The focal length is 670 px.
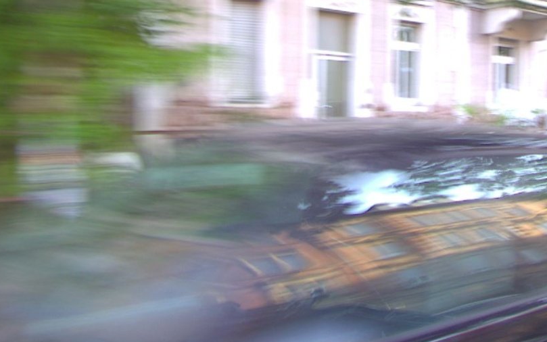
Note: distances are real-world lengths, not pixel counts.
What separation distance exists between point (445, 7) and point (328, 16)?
348cm

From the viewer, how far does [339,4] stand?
13762mm

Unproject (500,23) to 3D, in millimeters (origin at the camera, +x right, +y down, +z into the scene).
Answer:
(5786, -3608, 16363)

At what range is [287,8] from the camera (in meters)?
13.0

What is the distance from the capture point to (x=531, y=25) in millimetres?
17787

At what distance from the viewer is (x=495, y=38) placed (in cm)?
1698

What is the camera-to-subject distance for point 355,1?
13959 mm

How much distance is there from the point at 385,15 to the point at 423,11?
1.27 meters

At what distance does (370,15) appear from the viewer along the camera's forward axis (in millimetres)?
14253

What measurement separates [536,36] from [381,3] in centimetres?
588

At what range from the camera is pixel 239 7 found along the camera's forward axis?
12.7 meters

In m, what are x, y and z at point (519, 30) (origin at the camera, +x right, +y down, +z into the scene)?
(6.74, -3.71, 17.59)

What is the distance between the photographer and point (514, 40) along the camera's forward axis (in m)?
17.8

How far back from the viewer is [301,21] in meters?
13.2

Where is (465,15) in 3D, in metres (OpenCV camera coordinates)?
(4.74, -3.70, 15.96)
